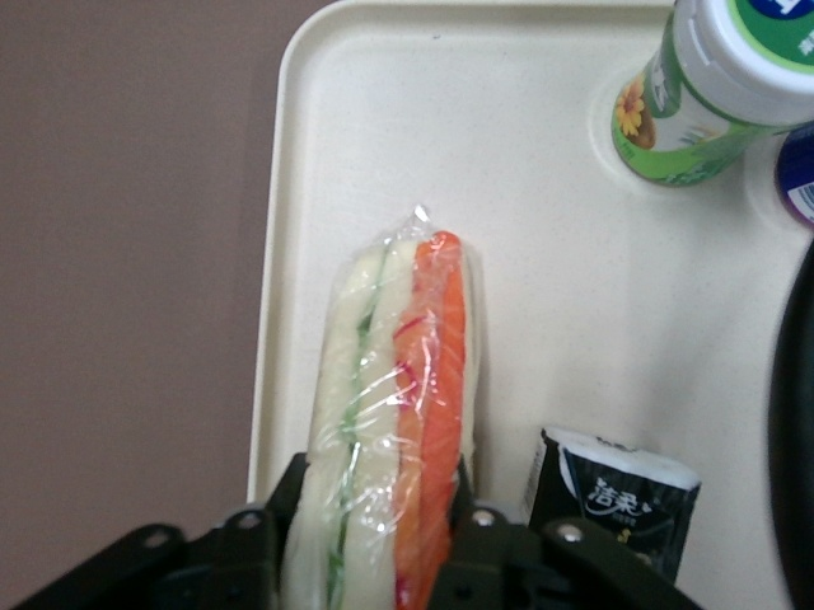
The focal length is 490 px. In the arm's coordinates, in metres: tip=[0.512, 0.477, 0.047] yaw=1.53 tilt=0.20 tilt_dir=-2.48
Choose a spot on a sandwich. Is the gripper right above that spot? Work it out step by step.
Sandwich: at (387, 408)
Where the gripper would land: (381, 473)
Error right in the picture: about 0.005 m
Error up in the picture: about 0.023 m
Picture right, in the arm's axes = (cos(yaw), sin(yaw)) = (cos(1.53), sin(1.53)) = (0.041, 0.999)
Picture up, in the arm's axes = (-sin(yaw), cos(yaw)) = (-0.999, 0.041)
Move = error right * picture right + error up * picture up = 0.005 * (0.041, 0.999) + 0.023 * (-0.999, 0.041) = (-0.023, 0.006) m
Goal = tip + move = (0.512, 0.477) + (-0.023, 0.006) = (0.489, 0.483) m
Distance to move = sqrt((-0.023)^2 + 0.006^2) = 0.024 m
Lined up (within 0.02 m)? 0.024 >= 0.02, so no
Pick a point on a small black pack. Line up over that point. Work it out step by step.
Small black pack: at (614, 498)
Where the gripper would land: (381, 473)
Error right in the picture: about 0.076 m
Error up in the picture: about -0.013 m
Picture right, in the arm's axes = (cos(yaw), sin(yaw)) = (cos(1.53), sin(1.53)) = (0.041, 0.999)
Picture up, in the arm's axes = (-sin(yaw), cos(yaw)) = (-0.999, 0.041)
Move = error right * picture right + error up * picture up = 0.076 * (0.041, 0.999) + (-0.013) * (-0.999, 0.041) = (0.016, 0.075) m
Goal = tip + move = (0.512, 0.477) + (0.016, 0.075) = (0.528, 0.552) m
Distance to move = sqrt(0.016^2 + 0.075^2) = 0.077 m
Lined up already (within 0.02 m)? 0.077 >= 0.02, so no
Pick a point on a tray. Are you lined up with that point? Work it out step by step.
Tray: at (546, 319)
Where the gripper would land: (381, 473)
Error right in the picture: about 0.058 m
Error up in the picture: about 0.047 m
Picture right, in the arm's axes = (cos(yaw), sin(yaw)) = (cos(1.53), sin(1.53)) = (0.041, 0.999)
Picture up, in the arm's axes = (-sin(yaw), cos(yaw)) = (-0.999, 0.041)
Move = error right * picture right + error up * picture up = 0.058 * (0.041, 0.999) + 0.047 * (-0.999, 0.041) = (-0.045, 0.060) m
Goal = tip + move = (0.512, 0.477) + (-0.045, 0.060) = (0.467, 0.537) m
Distance to move = sqrt((-0.045)^2 + 0.060^2) = 0.075 m
Lined up (within 0.02 m)? 0.075 >= 0.02, so no
